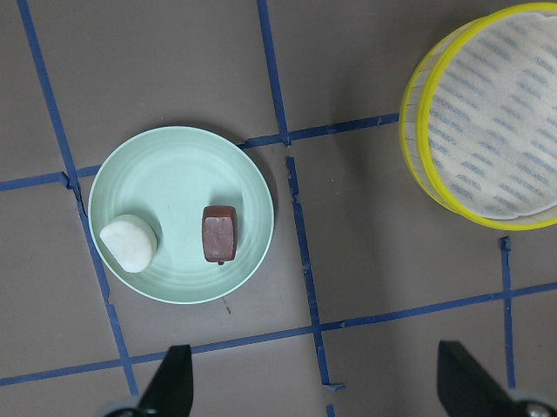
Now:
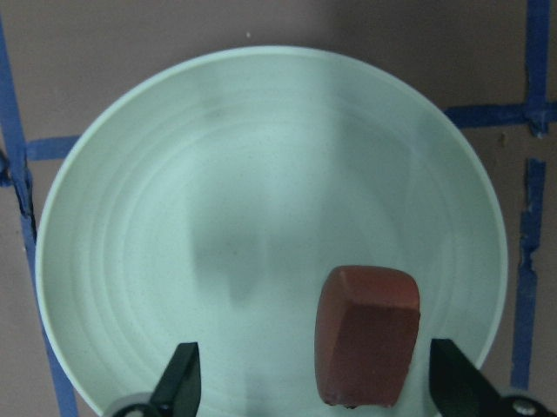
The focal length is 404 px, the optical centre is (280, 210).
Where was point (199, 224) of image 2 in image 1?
[152, 197]
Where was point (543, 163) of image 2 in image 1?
[292, 157]
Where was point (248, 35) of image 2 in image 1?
[162, 118]
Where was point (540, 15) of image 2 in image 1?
[278, 98]
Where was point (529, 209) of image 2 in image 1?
[290, 177]
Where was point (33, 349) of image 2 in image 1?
[86, 261]
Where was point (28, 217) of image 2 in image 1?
[80, 202]
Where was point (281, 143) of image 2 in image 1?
[181, 160]
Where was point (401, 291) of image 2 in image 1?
[227, 212]
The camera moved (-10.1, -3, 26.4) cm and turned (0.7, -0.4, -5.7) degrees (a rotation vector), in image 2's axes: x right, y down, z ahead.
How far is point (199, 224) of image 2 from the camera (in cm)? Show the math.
Same point in image 1: (152, 197)
Lens distortion: small
Without the rotation = (152, 197) rotated by (-0.7, 0.4, 5.7) degrees = (157, 189)
Disparity in x = 157 - 199 = -42 px
Pixels from centre = 157 - 280 = -123 px
Depth = (focal length * move right - pixels from centre * move ahead) / disparity = (404 * (-10.1) - (-123) * 26.4) / (-42) = (-4080.4 - (-3247.2)) / (-42) = -833.2 / (-42) = 19.8 cm
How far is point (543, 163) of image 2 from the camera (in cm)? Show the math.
Same point in image 1: (292, 157)
Lens distortion: small
Without the rotation = (292, 157) rotated by (-0.7, 0.4, 5.7) degrees = (300, 164)
Disparity in x = 300 - 543 = -243 px
Pixels from centre = 300 - 280 = 20 px
Depth = (focal length * move right - pixels from centre * move ahead) / disparity = (404 * (-10.1) - 20 * 26.4) / (-243) = (-4080.4 - 528) / (-243) = -4608.4 / (-243) = 19.0 cm
